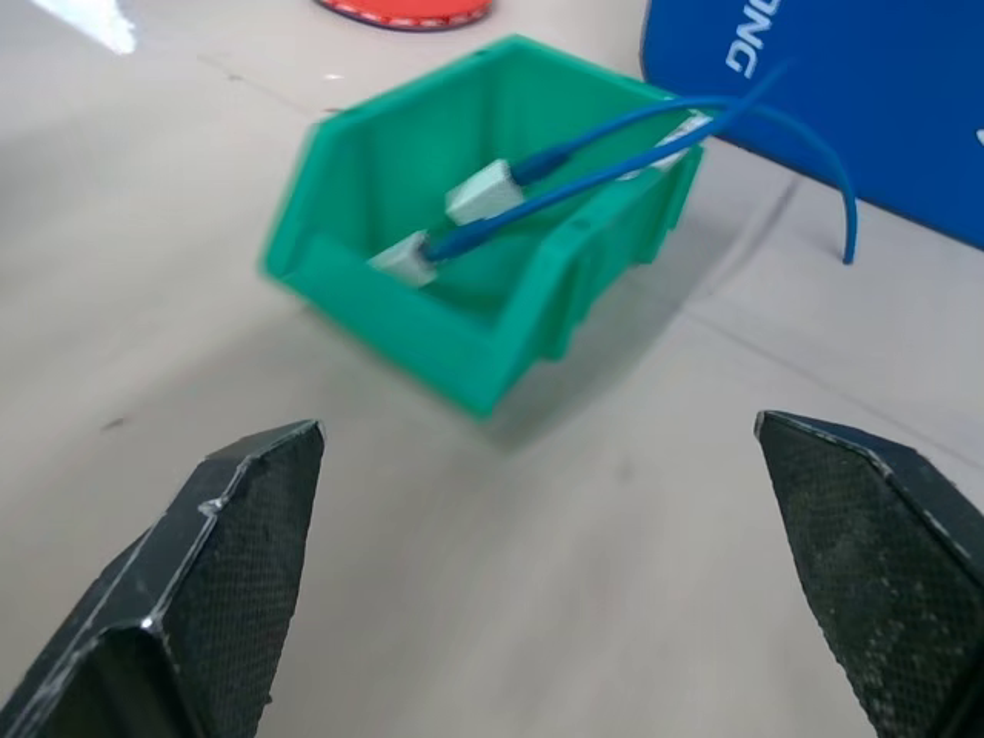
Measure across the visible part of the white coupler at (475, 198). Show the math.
Real span ≈ 3.5 cm
Edges: (447, 214), (512, 179)
Apparent span = √((512 - 447)² + (214 - 179)²) = 74 px
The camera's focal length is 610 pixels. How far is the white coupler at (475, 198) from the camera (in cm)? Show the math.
Depth = focal length × real span / apparent span = 610 × 3.5 / 74 = 28.9 cm
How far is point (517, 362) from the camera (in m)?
0.218
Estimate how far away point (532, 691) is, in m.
0.176
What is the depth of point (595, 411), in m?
0.246
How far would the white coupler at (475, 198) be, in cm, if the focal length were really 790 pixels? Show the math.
Depth = focal length × real span / apparent span = 790 × 3.5 / 74 = 37.4 cm
